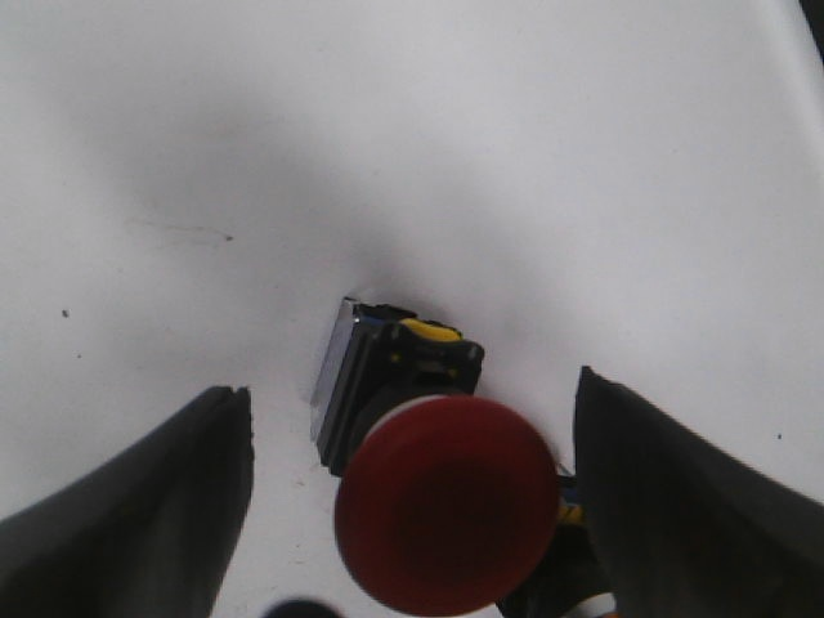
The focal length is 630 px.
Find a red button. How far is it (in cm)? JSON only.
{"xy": [447, 505], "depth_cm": 10.2}
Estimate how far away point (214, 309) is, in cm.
16.3
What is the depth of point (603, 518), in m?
0.11
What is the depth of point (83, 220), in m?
0.15
